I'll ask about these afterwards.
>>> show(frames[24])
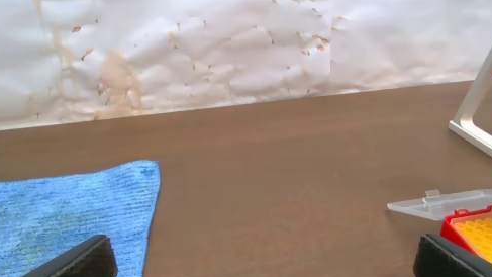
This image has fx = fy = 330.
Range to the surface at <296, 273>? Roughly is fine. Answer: approx. 11 in
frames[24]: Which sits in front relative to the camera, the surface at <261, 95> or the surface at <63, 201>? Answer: the surface at <63, 201>
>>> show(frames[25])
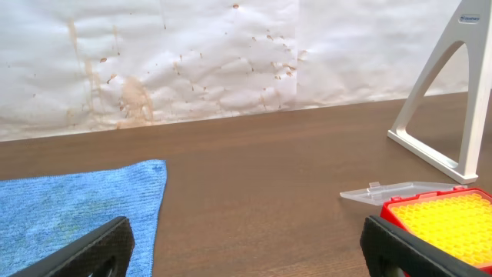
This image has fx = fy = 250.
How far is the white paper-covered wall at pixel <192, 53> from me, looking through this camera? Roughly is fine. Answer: approx. 22 in
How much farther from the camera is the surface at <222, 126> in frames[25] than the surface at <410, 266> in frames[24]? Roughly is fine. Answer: 11 in
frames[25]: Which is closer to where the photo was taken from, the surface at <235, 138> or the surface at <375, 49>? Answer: the surface at <235, 138>
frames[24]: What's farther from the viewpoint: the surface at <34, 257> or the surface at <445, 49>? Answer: the surface at <445, 49>
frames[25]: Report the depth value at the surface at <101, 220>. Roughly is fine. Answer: approx. 13 in
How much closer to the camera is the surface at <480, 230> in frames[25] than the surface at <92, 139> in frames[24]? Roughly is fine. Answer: 12 in
